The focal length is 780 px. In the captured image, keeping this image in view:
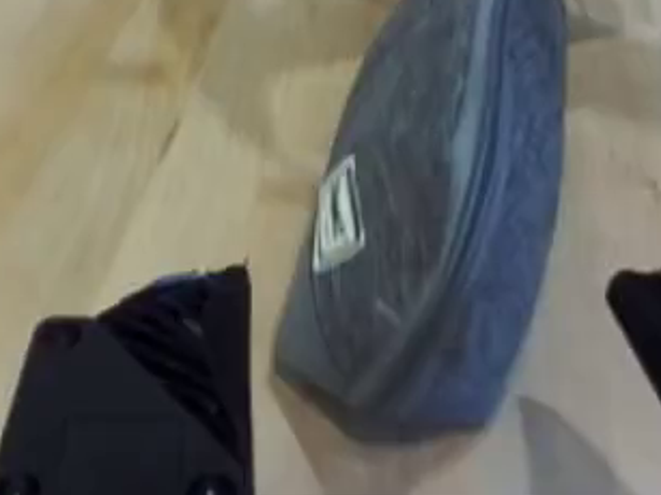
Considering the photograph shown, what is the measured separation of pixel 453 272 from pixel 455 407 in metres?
0.053

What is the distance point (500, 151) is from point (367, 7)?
0.229m

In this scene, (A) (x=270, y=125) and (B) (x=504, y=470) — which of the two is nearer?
(B) (x=504, y=470)

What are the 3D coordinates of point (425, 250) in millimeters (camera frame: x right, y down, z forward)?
(25, 1, 212)

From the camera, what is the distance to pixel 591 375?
0.284m

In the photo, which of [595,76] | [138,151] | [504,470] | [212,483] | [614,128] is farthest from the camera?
[595,76]

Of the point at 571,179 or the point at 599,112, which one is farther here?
the point at 599,112

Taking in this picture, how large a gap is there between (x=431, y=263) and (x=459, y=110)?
0.151ft

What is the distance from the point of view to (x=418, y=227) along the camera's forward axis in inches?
8.42

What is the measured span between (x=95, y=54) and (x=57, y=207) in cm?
10.5

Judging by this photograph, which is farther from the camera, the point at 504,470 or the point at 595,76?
the point at 595,76

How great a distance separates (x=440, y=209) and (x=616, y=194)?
164 mm

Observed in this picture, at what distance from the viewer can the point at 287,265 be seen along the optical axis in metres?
0.298

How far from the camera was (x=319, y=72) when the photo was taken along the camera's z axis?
0.382m

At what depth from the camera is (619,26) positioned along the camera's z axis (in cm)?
43.5

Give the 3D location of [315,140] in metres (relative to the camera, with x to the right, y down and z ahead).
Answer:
(-0.007, -0.047, 0.347)

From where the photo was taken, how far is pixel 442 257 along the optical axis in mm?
208

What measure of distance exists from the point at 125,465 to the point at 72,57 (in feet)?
1.009

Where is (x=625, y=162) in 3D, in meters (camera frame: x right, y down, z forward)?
(0.130, -0.038, 0.362)

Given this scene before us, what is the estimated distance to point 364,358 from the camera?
225mm

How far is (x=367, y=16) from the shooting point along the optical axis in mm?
420

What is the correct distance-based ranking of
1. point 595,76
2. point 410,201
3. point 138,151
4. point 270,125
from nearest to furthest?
point 410,201, point 138,151, point 270,125, point 595,76

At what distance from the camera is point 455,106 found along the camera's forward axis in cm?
22.4
